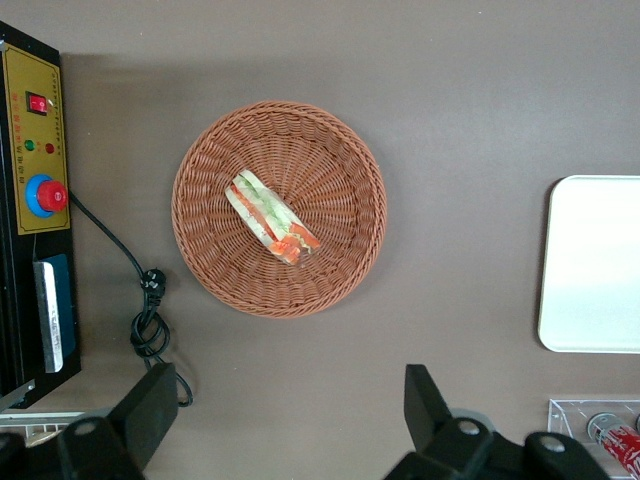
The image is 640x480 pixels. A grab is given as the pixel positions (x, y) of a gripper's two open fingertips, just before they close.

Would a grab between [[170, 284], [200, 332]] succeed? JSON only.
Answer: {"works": false, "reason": "misses"}

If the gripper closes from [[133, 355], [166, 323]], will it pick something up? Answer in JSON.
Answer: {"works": true}

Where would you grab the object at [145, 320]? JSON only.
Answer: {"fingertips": [[136, 308], [170, 352]]}

